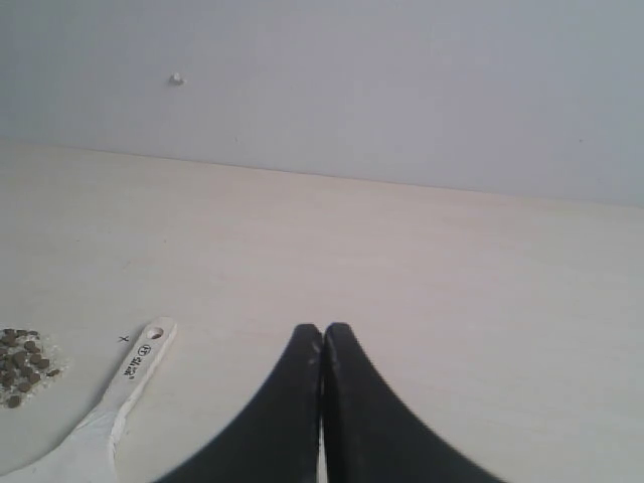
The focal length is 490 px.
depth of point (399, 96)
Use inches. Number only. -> 24.9
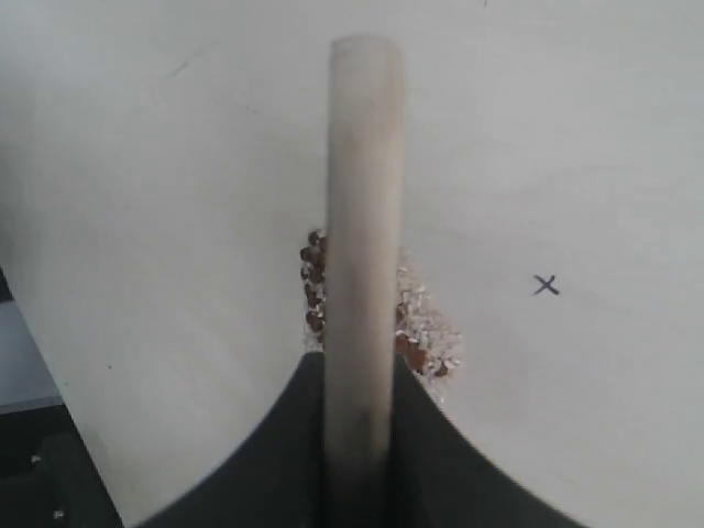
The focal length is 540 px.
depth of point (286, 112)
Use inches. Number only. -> 12.2
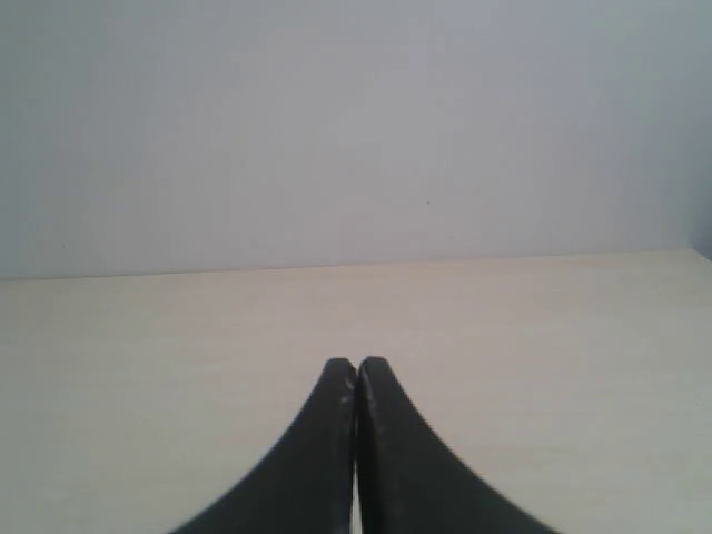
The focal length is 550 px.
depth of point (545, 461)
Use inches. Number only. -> 15.5
